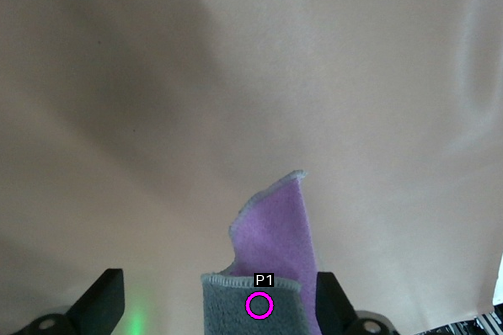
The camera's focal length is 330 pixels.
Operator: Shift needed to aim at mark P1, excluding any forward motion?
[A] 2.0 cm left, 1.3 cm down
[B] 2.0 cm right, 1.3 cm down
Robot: B
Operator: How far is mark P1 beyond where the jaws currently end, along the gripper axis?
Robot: 0.8 cm
